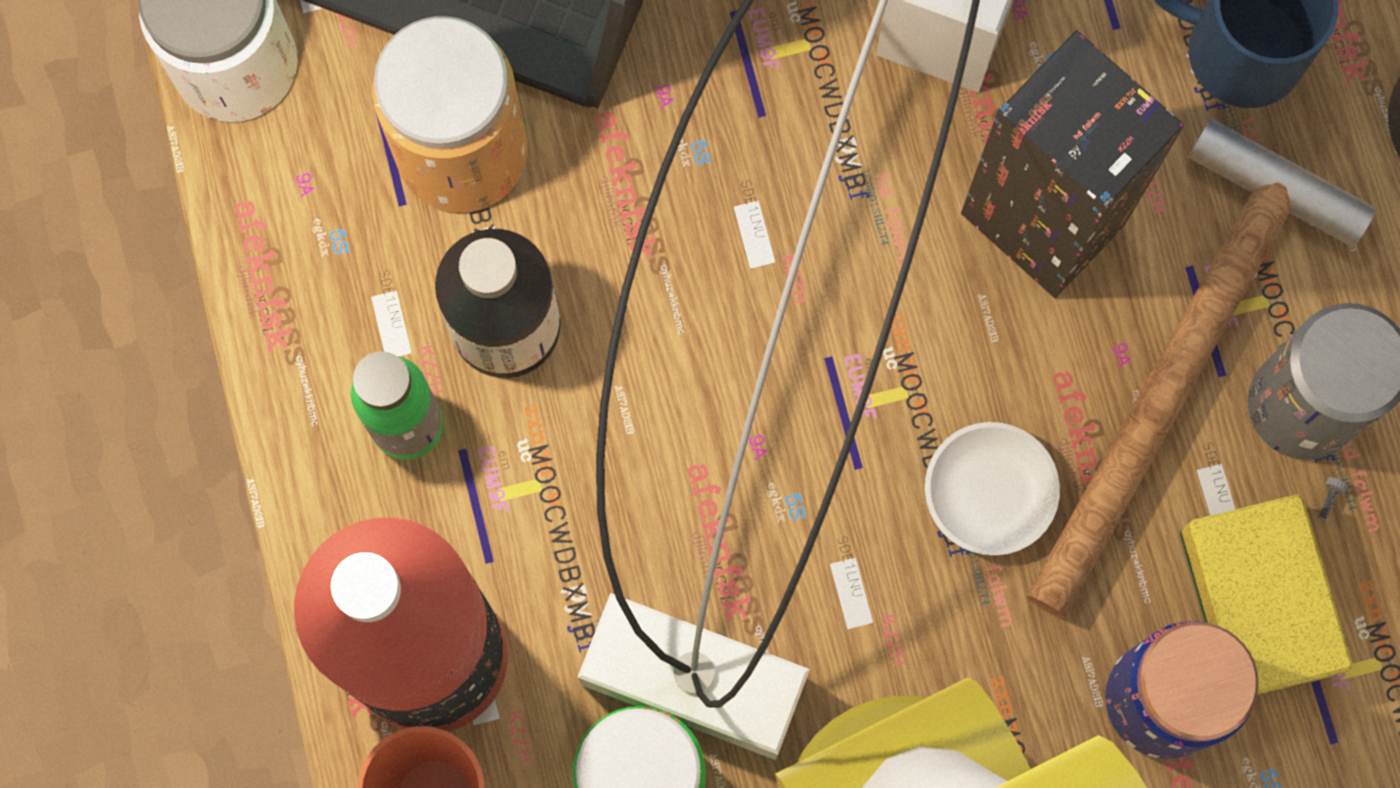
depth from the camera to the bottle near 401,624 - 1.24 m.
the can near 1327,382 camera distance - 1.42 m.
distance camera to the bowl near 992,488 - 1.53 m.
